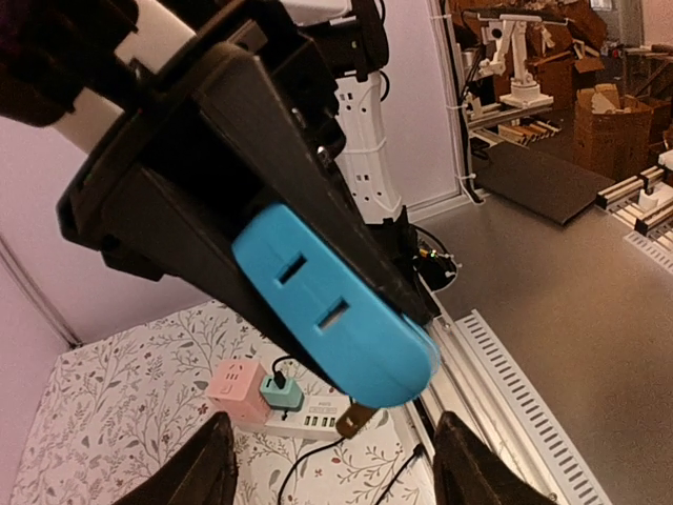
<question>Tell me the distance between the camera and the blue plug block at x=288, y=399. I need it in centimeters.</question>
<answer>38.8</answer>
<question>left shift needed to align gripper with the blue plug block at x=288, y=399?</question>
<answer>yes</answer>
